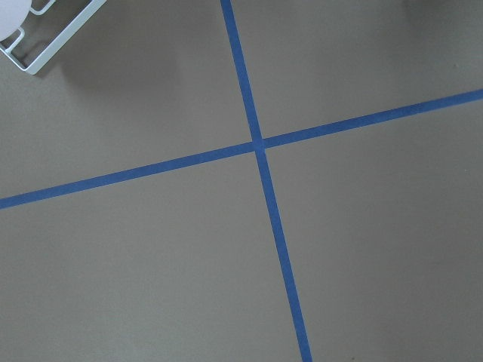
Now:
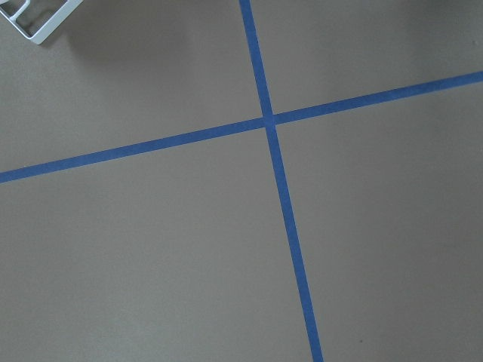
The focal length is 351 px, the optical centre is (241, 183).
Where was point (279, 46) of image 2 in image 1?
[267, 72]
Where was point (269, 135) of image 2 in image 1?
[259, 159]
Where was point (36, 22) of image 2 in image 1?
[30, 53]
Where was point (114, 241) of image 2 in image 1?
[109, 265]
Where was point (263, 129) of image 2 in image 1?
[253, 153]
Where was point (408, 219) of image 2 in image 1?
[396, 237]
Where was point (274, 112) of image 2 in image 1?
[263, 136]
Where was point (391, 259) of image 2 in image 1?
[380, 277]
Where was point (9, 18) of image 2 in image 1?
[4, 50]
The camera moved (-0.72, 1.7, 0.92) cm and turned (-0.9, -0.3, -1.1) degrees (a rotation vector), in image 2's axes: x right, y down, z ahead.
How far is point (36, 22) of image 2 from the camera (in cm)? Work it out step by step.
Match in image 1: (30, 53)
Lens distortion: small
With the camera's turn undone = (30, 53) rotated by (0.9, 0.3, 1.1) degrees = (34, 43)
Disparity in y = 43 − 22 = 21 px
Pixels from centre = 43 − 183 = -140 px
Depth = (focal length × move down − pixels from centre × move ahead) / disparity = (351 × 1.7 − (-140) × 0.92) / 21 = (596.7 − (-128.8)) / 21 = 725.5 / 21 = 34.5 cm
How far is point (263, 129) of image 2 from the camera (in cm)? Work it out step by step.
Match in image 1: (253, 153)
Lens distortion: small
With the camera's turn undone = (253, 153) rotated by (0.9, 0.3, 1.1) degrees = (255, 148)
Disparity in y = 148 − 129 = 19 px
Pixels from centre = 148 − 183 = -35 px
Depth = (focal length × move down − pixels from centre × move ahead) / disparity = (351 × 1.7 − (-35) × 0.92) / 19 = (596.7 − (-32.2)) / 19 = 628.9 / 19 = 33.1 cm
